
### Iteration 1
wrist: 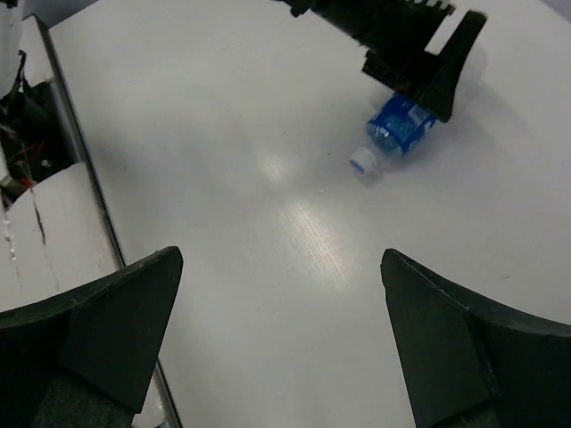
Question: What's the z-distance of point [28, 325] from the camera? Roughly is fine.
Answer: ~7 centimetres

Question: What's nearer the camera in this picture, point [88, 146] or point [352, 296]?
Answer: point [352, 296]

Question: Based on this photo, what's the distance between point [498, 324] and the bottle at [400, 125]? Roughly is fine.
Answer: ~37 centimetres


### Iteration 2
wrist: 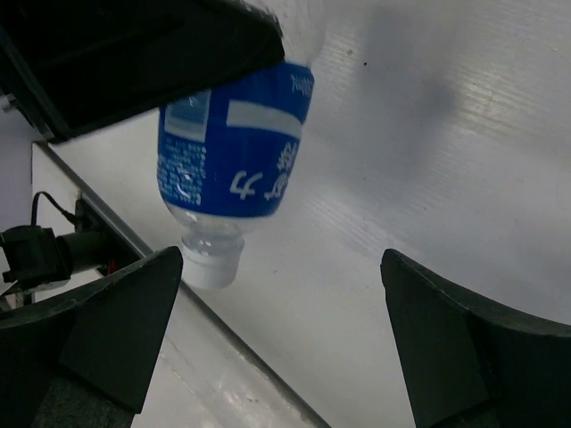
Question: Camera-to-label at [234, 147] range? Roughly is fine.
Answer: ~14 centimetres

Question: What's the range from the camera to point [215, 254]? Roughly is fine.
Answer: ~18 centimetres

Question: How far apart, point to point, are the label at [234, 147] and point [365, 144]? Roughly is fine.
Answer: ~15 centimetres

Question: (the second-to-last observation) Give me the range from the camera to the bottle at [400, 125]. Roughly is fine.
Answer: ~41 centimetres

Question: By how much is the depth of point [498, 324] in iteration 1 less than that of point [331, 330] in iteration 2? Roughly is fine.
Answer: 25 centimetres

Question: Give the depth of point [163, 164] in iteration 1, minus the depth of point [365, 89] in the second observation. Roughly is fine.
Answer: 26 centimetres

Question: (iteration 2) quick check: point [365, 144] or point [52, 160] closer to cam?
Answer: point [365, 144]

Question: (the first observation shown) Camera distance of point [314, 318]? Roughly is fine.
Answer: ~41 centimetres

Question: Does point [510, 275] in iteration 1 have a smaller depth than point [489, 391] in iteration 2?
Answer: no

